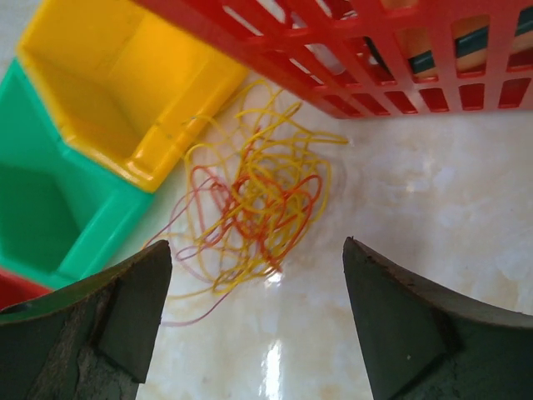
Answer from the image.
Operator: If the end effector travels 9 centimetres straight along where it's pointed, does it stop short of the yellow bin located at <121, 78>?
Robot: yes
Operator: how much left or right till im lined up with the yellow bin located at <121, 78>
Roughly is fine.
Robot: left by 0.14 metres
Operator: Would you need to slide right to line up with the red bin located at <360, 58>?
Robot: yes
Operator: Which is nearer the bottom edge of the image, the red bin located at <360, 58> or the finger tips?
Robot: the finger tips
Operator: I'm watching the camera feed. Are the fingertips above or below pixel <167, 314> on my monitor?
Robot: above
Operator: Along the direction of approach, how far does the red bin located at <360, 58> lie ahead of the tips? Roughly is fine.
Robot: 0.04 metres
